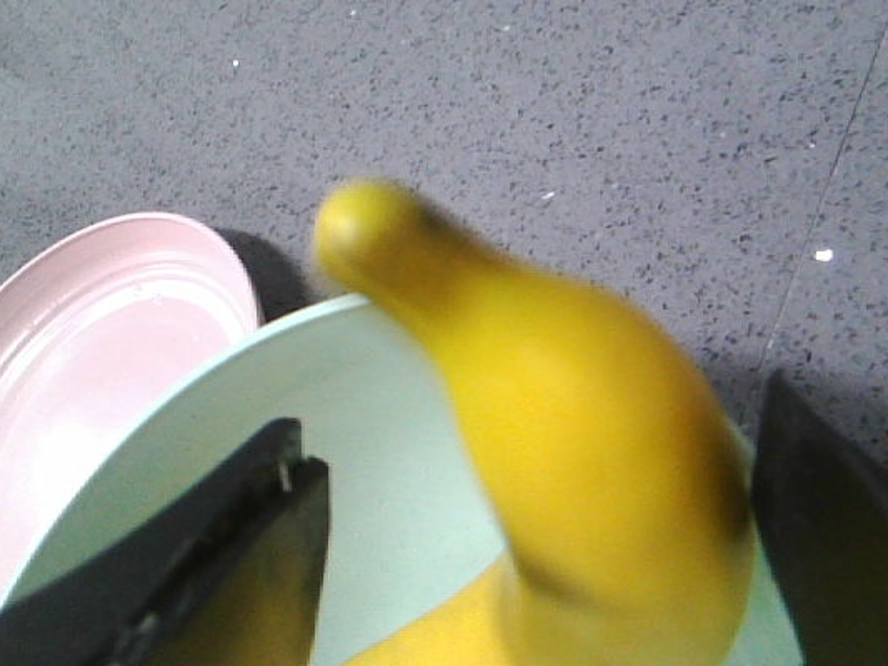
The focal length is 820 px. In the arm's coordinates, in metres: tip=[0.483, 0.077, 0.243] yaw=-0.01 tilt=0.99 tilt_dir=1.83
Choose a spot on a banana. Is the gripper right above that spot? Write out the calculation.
Banana: pixel (602, 448)
Spot straight below the gripper: (539, 472)
Gap right in the picture: about 0.013 m
Gap up in the picture: about -0.002 m
Picture right, in the arm's axes = (cos(yaw), sin(yaw)) = (cos(-0.01), sin(-0.01)) = (1.000, -0.010)
Picture up, in the arm's axes = (-sin(yaw), cos(yaw)) = (0.010, 1.000)
Move = gap right * picture right + gap up * picture up = 0.013 * (1.000, -0.010) + (-0.002) * (0.010, 1.000) = (0.013, -0.002) m
Goal = tip + move = (0.483, 0.077) + (0.013, -0.002) = (0.496, 0.075) m
Length of the move = sqrt(0.013^2 + (-0.002)^2) = 0.013 m
Lined up (within 0.02 m)? 0.013 < 0.02, so yes
